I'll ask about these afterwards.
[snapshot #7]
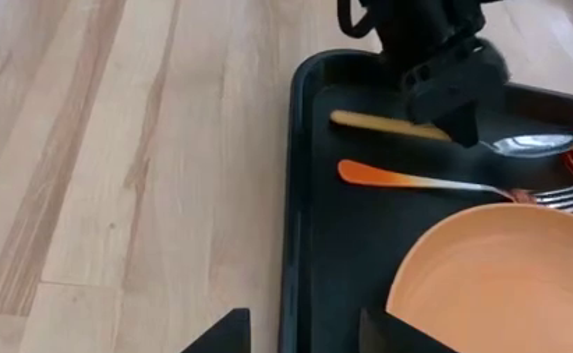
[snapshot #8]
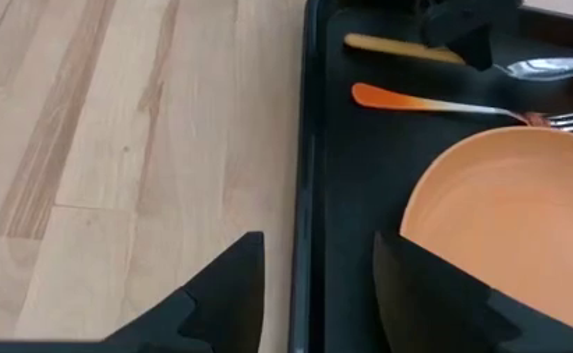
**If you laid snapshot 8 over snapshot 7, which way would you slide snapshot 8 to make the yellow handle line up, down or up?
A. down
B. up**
A.

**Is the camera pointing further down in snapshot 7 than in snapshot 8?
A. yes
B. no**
B.

